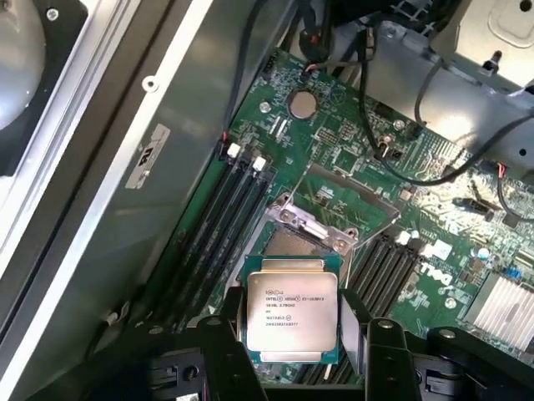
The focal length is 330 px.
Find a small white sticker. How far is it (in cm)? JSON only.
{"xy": [151, 150], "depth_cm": 14.2}
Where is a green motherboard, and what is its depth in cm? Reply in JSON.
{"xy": [329, 141], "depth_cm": 24.8}
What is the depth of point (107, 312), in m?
0.210
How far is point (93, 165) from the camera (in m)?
0.099
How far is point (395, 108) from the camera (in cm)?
25.9
